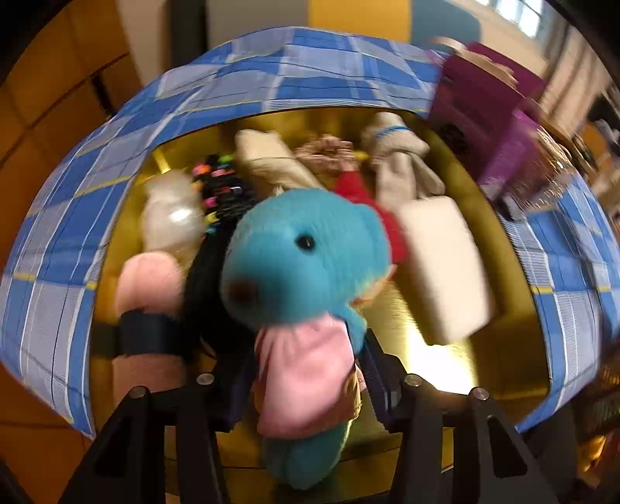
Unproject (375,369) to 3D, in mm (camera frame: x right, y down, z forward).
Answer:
(26, 38, 85)

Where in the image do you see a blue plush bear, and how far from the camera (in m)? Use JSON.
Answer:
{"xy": [304, 267], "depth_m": 0.088}

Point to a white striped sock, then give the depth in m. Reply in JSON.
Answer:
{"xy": [399, 154], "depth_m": 0.173}

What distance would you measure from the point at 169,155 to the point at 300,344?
23.1 centimetres

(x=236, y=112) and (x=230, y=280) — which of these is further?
(x=236, y=112)

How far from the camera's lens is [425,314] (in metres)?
0.139

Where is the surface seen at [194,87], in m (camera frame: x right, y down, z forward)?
(-0.247, -0.400, 0.361)

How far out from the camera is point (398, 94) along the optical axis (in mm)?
317

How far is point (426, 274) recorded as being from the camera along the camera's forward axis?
5.21 inches

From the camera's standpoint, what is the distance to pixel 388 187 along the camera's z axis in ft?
0.573

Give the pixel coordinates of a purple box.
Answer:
[488, 116]

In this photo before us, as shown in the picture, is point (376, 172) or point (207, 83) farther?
point (207, 83)

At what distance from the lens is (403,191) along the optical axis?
0.557 feet

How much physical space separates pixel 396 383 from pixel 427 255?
3.50 inches

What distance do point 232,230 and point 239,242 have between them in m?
0.070

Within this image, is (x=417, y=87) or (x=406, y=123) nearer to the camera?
(x=406, y=123)

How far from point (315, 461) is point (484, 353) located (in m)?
0.139

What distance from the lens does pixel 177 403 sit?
0.066 meters

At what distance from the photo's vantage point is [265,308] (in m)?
0.091

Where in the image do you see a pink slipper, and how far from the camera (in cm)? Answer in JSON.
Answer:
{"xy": [149, 291], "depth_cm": 12.8}

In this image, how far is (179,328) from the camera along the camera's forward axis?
5.25 inches

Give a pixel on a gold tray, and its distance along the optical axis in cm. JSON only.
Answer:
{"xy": [445, 356], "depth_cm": 13.8}
